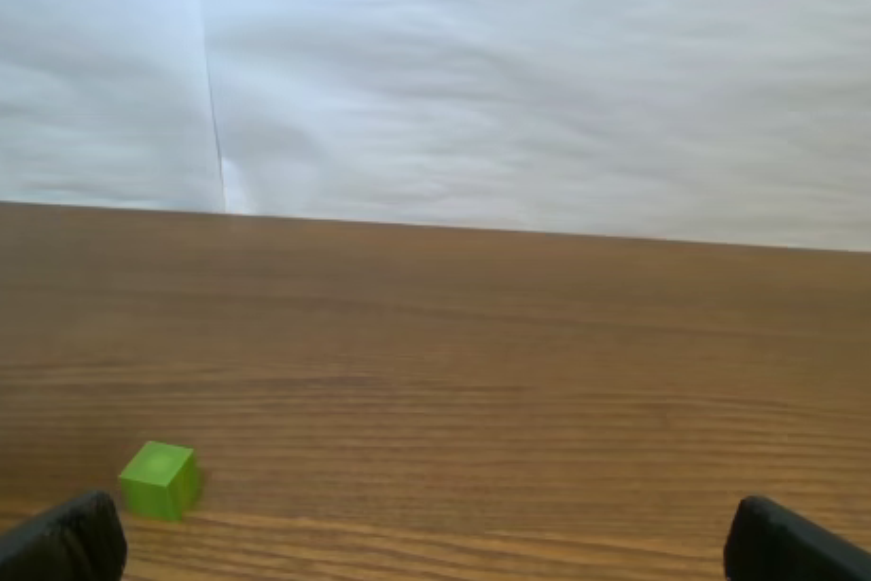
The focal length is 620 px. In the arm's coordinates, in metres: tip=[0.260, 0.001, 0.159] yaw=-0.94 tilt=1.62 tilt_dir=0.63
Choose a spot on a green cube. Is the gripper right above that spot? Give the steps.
Green cube: pixel (161, 477)
Going straight down, the gripper lands: below the picture
Offset right in the picture ~ -0.132 m
Offset up in the picture ~ 0.141 m
Picture right, in the arm's axes = (cos(yaw), sin(yaw)) = (cos(-0.94), sin(-0.94)) = (0.590, -0.808)
Picture up, in the arm's axes = (-sin(yaw), cos(yaw)) = (0.808, 0.590)
Move = offset right * picture right + offset up * picture up = -0.132 * (0.590, -0.808) + 0.141 * (0.808, 0.590) = (0.036, 0.190) m
Goal = tip + move = (0.260, 0.001) + (0.036, 0.190) = (0.296, 0.191) m
Distance to move = sqrt(0.036**2 + 0.190**2) = 0.193 m
Lined up (within 0.02 m)? 0.193 >= 0.02, so no
